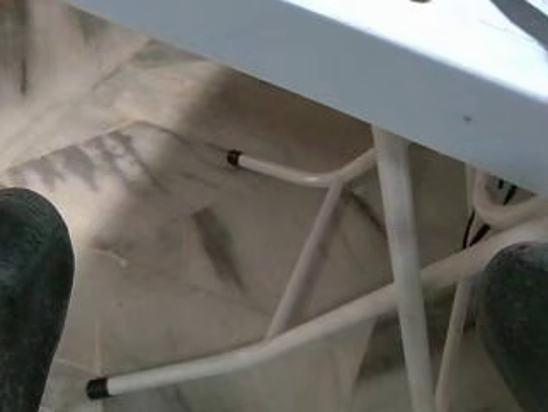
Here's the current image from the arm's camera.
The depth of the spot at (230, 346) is 96.1 centimetres.
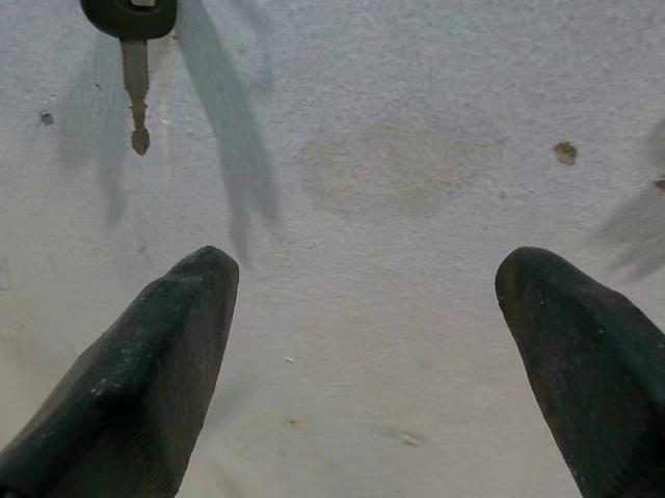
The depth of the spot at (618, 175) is 14.7 centimetres.
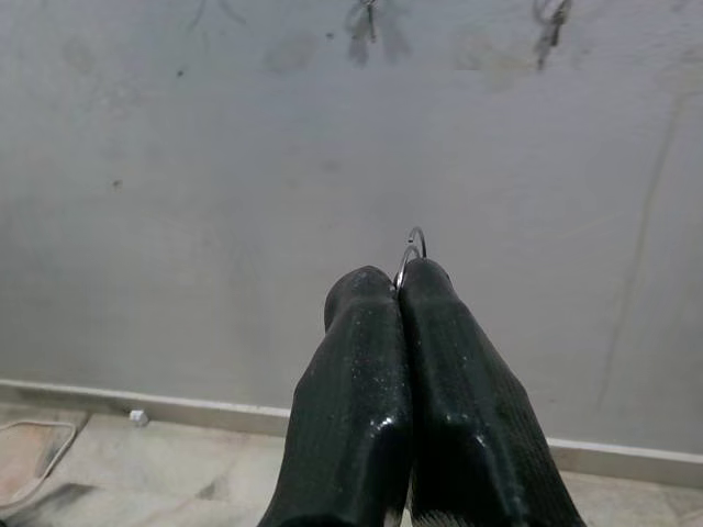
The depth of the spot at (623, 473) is 89.3 centimetres.
